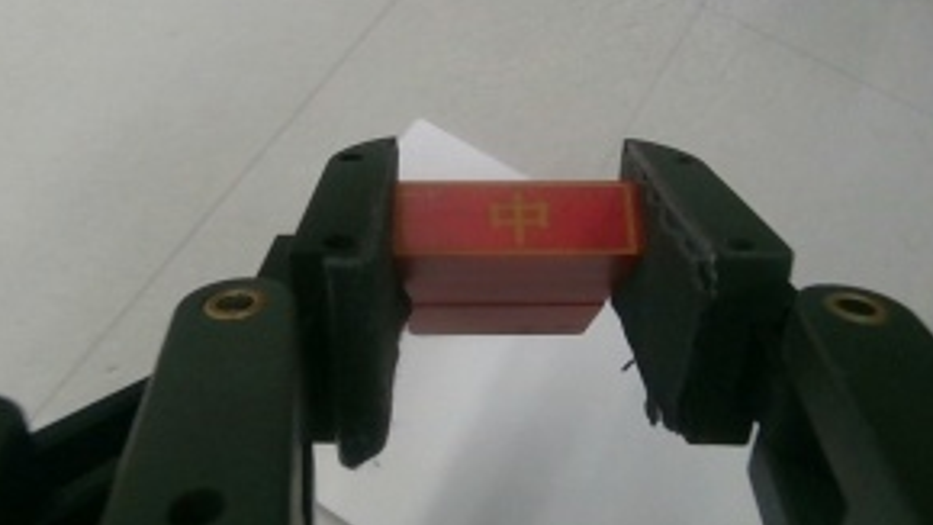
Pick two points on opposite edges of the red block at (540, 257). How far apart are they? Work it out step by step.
Real span: about 2.9 cm
Edges: (400, 260), (635, 256)
Span in pixels = sqrt((635 - 400)^2 + (260 - 256)^2) = 235 px
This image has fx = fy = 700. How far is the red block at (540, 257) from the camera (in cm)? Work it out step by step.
Depth = focal length * real span / span in pixels = 700 * 2.9 / 235 = 8.6 cm
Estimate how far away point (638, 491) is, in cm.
17.6
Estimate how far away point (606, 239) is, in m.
0.09
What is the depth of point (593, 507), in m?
0.17
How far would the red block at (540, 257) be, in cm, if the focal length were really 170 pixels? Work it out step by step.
Depth = focal length * real span / span in pixels = 170 * 2.9 / 235 = 2.1 cm
